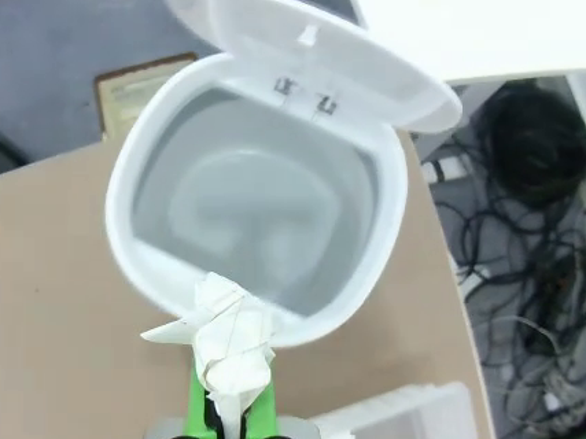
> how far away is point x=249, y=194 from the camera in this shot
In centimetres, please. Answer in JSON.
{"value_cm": 33.7}
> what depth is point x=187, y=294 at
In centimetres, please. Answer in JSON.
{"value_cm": 21.5}
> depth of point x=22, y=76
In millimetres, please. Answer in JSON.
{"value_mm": 1264}
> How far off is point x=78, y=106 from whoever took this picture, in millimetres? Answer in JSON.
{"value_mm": 1268}
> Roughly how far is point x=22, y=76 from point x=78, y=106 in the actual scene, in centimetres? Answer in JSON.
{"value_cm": 22.1}
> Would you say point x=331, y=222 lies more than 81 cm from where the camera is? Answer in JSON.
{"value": false}
